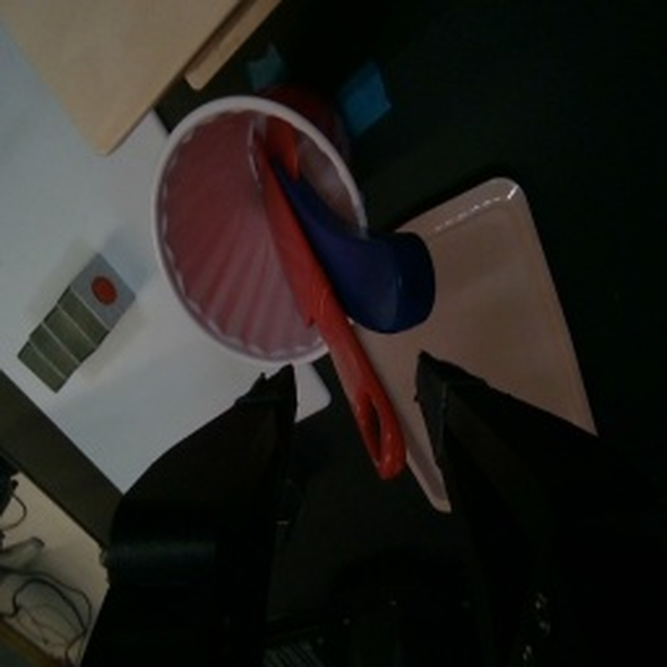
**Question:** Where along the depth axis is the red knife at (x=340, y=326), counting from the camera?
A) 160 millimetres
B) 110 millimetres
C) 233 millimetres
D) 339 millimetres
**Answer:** A

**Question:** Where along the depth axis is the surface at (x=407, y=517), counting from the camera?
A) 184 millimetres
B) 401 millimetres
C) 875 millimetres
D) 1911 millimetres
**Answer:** B

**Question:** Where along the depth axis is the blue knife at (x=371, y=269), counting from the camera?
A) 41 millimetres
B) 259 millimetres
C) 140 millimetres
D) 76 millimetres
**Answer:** C

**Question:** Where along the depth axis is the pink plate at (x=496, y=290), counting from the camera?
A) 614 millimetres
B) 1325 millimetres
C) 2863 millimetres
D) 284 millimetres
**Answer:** D

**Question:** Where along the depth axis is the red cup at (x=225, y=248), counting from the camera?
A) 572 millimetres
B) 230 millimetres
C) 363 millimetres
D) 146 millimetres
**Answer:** B

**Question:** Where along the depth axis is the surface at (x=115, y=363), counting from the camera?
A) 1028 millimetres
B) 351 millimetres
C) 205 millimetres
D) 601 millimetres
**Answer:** B

